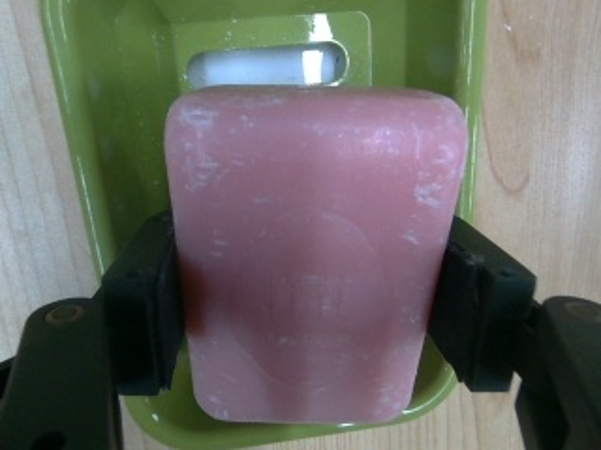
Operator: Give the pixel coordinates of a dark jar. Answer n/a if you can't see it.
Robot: n/a
Operator: Between point 290,329 and the pink soap bar at 312,254, what's the distance? Use a full sentence. Answer n/a if you can't see it.
Robot: The direct distance between point 290,329 and the pink soap bar at 312,254 works out to 1.5 centimetres.
